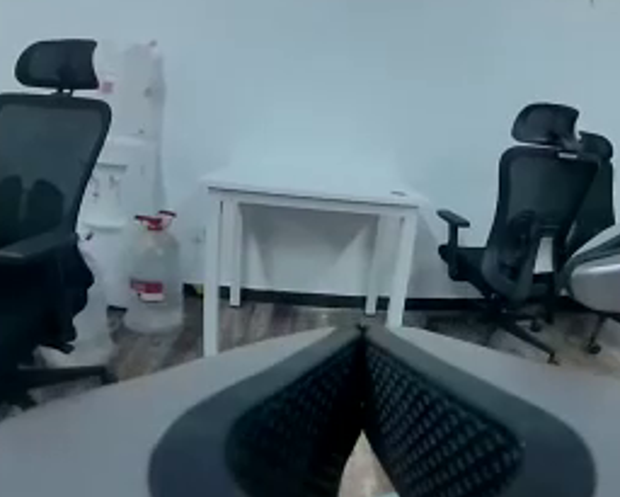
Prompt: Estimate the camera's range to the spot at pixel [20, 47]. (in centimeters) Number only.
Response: 164

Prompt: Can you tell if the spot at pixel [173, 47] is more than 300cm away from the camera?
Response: no

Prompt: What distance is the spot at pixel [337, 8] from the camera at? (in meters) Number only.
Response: 1.59

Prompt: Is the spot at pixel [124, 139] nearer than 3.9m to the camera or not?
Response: yes

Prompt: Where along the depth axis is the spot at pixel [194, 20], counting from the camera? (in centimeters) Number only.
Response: 161

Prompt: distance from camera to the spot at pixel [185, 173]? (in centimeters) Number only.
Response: 186

